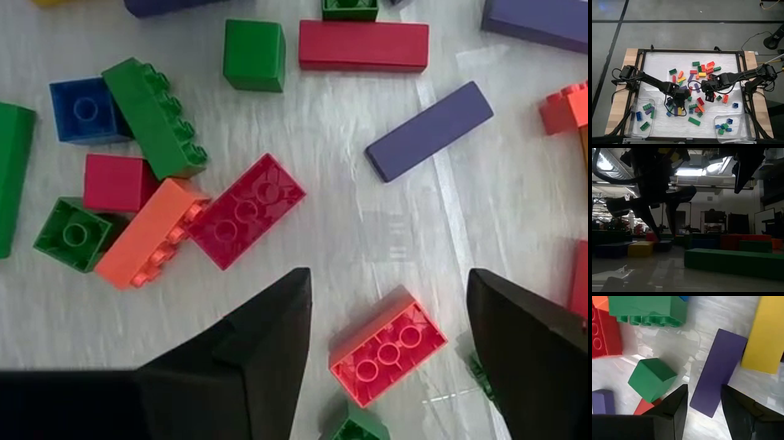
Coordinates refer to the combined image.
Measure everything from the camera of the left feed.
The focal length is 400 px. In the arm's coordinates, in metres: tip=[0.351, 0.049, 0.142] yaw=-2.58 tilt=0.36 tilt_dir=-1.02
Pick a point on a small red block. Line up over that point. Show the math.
Small red block: at (386, 348)
Going straight down, the gripper lands at: (368, 246)
Gap right in the picture ~ 0.010 m
Gap up in the picture ~ -0.057 m
Picture right, in the arm's axes = (cos(yaw), sin(yaw)) = (cos(-2.58), sin(-2.58)) = (-0.846, -0.533)
Picture up, in the arm's axes = (-sin(yaw), cos(yaw)) = (0.533, -0.846)
Move = gap right * picture right + gap up * picture up = 0.010 * (-0.846, -0.533) + (-0.057) * (0.533, -0.846) = (-0.039, 0.043) m
Goal = tip + move = (0.351, 0.049) + (-0.039, 0.043) = (0.312, 0.092) m
Length of the move = sqrt((-0.039)**2 + 0.043**2) = 0.058 m
Lined up before moving (within 0.02 m)? 0.058 >= 0.02, so no
